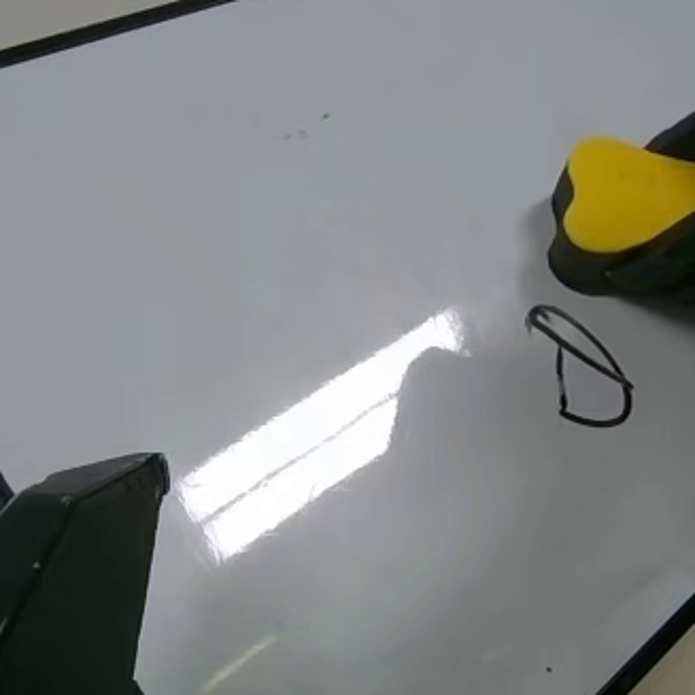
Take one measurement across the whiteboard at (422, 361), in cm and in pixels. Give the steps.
Physical span ~ 19.5 cm
Edge pixels: (121, 27), (659, 624)
Apparent span = sqrt((659 - 121)**2 + (624 - 27)**2) = 804 px
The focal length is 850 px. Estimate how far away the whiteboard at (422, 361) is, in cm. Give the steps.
Distance = focal length * physical span / apparent span = 850 * 19.5 / 804 = 20.6 cm
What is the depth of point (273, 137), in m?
0.212
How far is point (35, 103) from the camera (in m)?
0.194
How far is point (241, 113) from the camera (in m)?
0.212
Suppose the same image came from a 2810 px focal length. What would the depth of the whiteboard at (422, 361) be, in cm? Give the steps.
Distance = focal length * physical span / apparent span = 2810 * 19.5 / 804 = 68.2 cm
